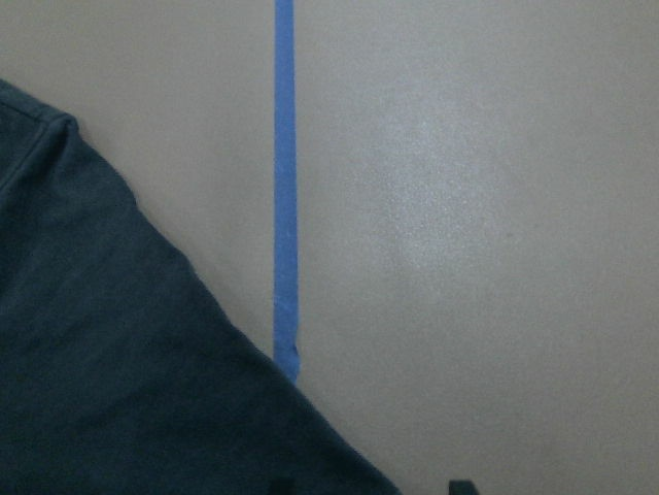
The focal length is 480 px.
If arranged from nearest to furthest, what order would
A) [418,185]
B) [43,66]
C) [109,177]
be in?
[418,185] → [109,177] → [43,66]

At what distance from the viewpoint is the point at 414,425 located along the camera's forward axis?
0.542ft

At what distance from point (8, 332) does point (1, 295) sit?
0.017 meters

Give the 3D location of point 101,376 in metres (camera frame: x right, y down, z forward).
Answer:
(-0.089, 0.051, 0.185)

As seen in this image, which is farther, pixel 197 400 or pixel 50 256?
pixel 50 256

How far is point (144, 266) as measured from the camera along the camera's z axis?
0.201m

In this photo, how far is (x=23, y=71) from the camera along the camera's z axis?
256mm

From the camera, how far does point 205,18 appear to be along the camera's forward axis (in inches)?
9.98

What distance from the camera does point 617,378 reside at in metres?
0.163

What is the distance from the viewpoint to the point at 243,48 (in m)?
0.242

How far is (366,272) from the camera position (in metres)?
0.188

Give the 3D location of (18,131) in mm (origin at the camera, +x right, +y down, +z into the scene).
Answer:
(-154, -56, 234)

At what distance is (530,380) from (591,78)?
135 millimetres

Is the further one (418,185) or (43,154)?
(43,154)

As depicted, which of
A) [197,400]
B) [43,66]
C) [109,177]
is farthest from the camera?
[43,66]

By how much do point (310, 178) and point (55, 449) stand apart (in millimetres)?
144

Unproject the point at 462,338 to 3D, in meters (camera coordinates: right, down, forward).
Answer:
(0.048, 0.034, 0.174)

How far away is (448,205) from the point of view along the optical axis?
0.195 meters

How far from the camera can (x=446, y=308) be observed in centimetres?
17.9

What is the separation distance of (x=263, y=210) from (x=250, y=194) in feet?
0.034

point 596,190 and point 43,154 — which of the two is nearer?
point 596,190

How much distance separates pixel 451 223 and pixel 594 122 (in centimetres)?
7.7

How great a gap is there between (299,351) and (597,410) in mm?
105
